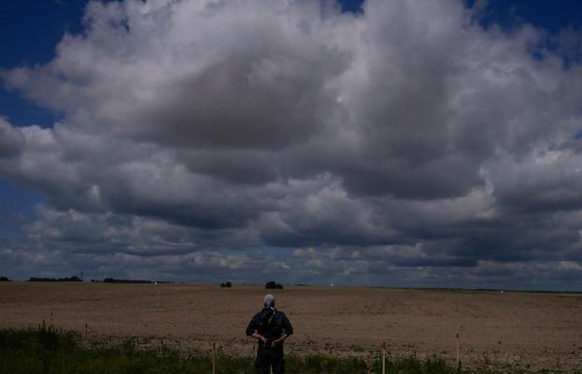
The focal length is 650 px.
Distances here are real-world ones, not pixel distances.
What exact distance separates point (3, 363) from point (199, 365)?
16.0ft

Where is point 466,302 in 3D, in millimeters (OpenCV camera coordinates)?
(17674, 11629, 65562)

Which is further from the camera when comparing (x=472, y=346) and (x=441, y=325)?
(x=441, y=325)

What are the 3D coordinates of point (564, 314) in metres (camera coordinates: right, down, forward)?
(22.87, 10.65, 54.19)

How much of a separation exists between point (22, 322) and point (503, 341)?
26.7 m

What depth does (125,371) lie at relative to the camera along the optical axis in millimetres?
15836

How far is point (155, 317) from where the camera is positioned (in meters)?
46.2

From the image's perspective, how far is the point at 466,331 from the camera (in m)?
38.8

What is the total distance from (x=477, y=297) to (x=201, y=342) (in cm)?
5268

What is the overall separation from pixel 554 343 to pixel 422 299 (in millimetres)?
35410

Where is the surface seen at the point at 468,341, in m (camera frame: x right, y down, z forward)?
(8.88, 7.71, 32.47)

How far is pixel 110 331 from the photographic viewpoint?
108 feet

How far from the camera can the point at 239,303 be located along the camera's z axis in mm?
60312

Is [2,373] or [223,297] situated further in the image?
[223,297]

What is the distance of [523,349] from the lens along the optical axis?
28.6m

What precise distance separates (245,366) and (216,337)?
13894 millimetres

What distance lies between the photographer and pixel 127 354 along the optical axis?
64.4 ft

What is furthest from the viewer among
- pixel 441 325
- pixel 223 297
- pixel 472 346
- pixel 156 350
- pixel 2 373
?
pixel 223 297

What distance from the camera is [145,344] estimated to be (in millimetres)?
25875

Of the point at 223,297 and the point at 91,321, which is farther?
the point at 223,297

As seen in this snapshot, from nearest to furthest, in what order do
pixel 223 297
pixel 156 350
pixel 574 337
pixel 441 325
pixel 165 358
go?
pixel 165 358 → pixel 156 350 → pixel 574 337 → pixel 441 325 → pixel 223 297

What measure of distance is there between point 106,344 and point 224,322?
1794cm

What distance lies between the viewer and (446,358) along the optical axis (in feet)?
77.4
